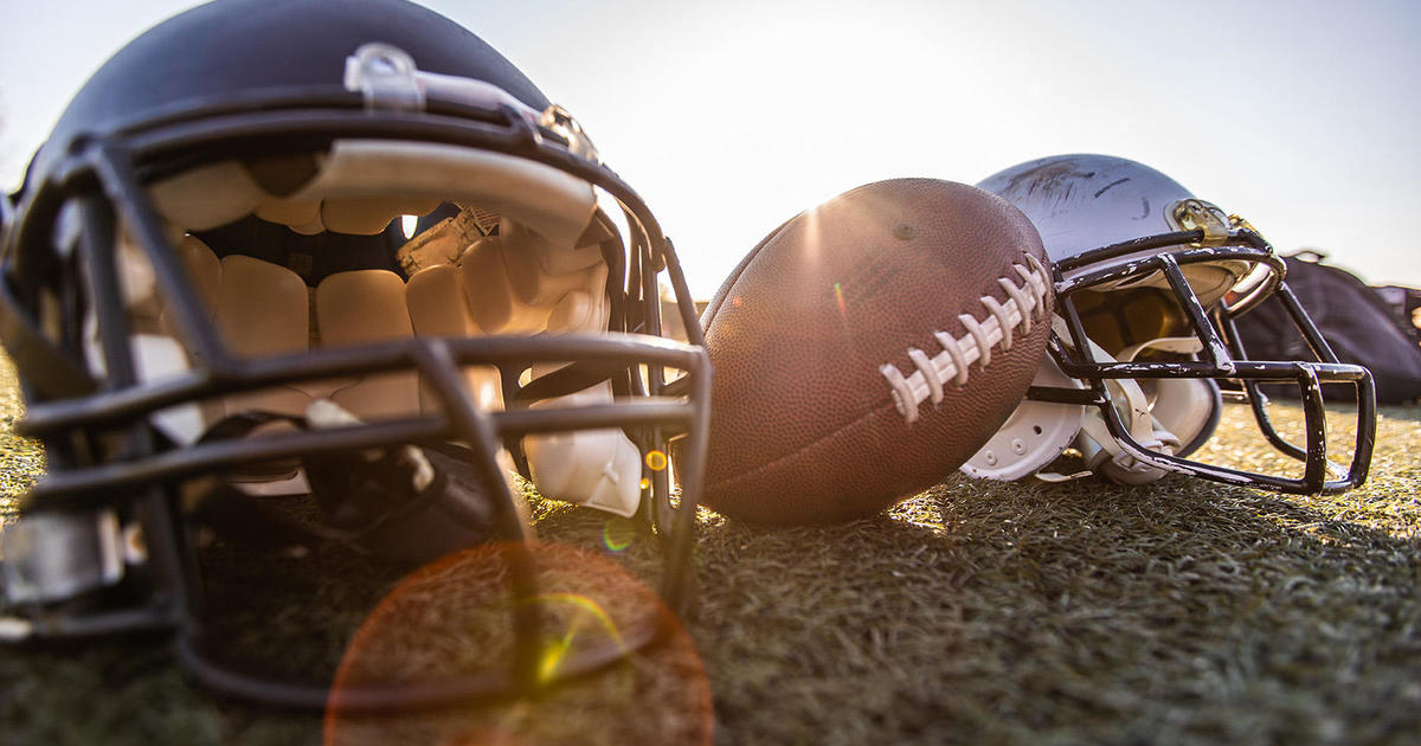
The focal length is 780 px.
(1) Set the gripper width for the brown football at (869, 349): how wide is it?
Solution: ~16.2 centimeters
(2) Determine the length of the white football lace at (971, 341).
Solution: ~10.7 centimeters
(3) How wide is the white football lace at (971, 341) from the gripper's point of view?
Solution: ~3.0 centimeters
